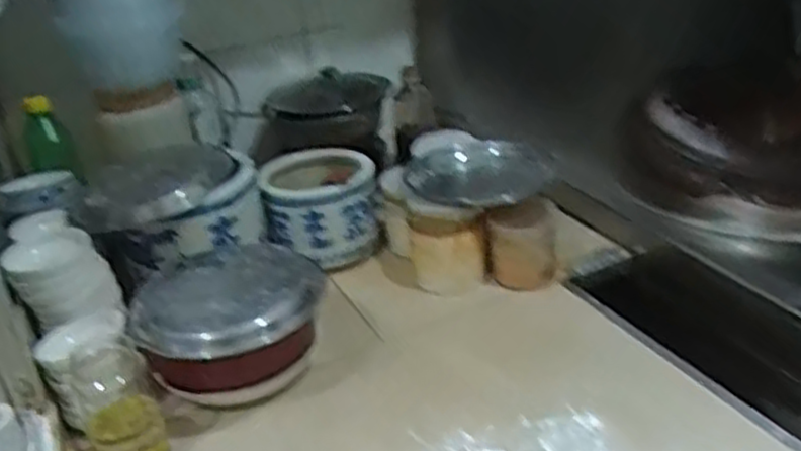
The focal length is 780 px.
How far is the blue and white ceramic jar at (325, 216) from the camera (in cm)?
108.8
